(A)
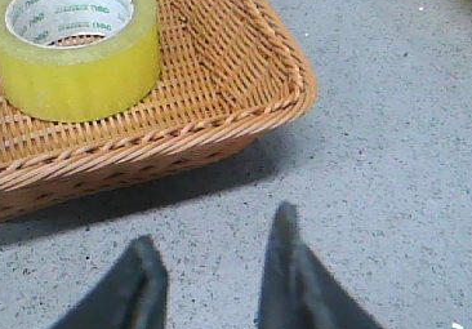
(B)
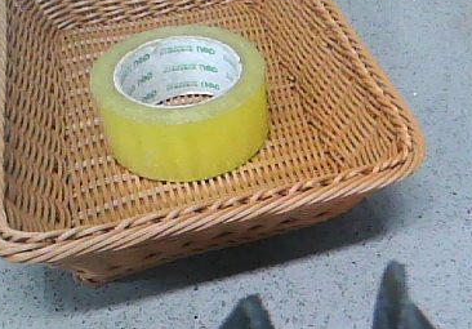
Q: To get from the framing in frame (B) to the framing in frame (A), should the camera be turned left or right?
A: right
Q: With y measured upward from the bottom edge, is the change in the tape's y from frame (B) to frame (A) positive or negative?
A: positive
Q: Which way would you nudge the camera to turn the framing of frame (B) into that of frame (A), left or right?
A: right
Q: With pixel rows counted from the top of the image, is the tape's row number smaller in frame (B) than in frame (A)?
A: no
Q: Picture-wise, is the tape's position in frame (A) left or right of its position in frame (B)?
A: left
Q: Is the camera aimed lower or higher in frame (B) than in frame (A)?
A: higher
